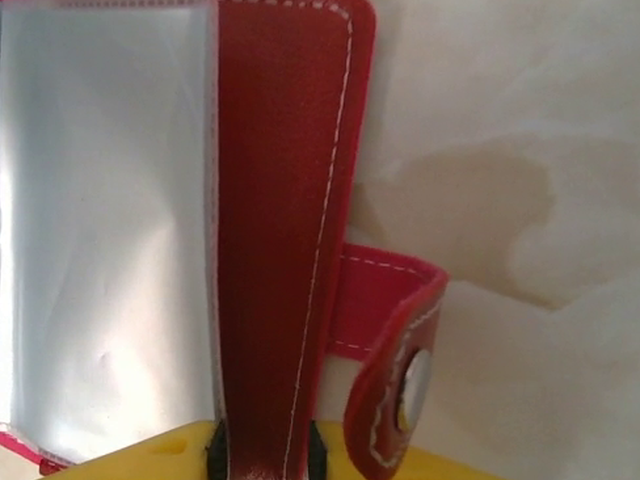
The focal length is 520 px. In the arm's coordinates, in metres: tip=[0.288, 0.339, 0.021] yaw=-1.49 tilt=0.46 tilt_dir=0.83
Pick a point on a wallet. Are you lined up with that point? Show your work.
Wallet: at (304, 294)
Spot straight below the gripper: (282, 424)
Error right in the picture ≈ 0.005 m
Error up in the picture ≈ 0.027 m
Picture right, in the arm's axes = (cos(yaw), sin(yaw)) = (cos(-1.49), sin(-1.49)) = (0.081, -0.997)
Picture up, in the arm's axes = (-sin(yaw), cos(yaw)) = (0.997, 0.081)
Move = error right * picture right + error up * picture up = 0.005 * (0.081, -0.997) + 0.027 * (0.997, 0.081) = (0.027, -0.003) m
Target = tip + move = (0.288, 0.339) + (0.027, -0.003) = (0.315, 0.336) m
Distance to move = sqrt(0.027^2 + (-0.003)^2) = 0.027 m
Lined up (within 0.02 m)? 0.027 >= 0.02, so no
